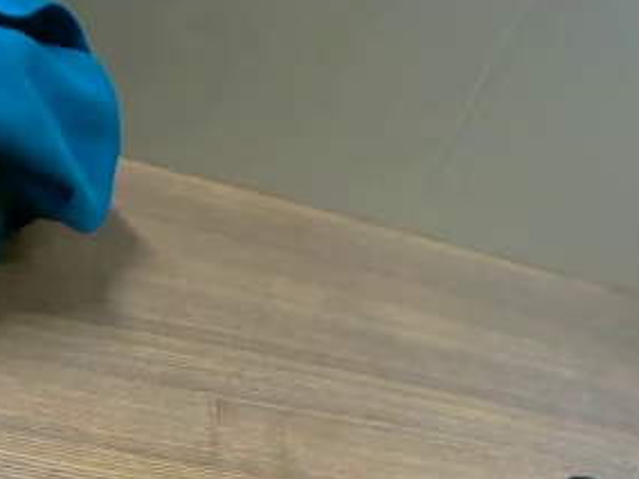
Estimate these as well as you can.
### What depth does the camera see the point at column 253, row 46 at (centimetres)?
about 56.7 cm

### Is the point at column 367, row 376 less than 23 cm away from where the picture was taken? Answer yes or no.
no

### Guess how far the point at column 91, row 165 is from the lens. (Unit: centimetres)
about 40.3 cm

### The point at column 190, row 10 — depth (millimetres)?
about 545 mm

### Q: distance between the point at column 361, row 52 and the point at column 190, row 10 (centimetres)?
about 13.7 cm

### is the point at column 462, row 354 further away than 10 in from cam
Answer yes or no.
yes

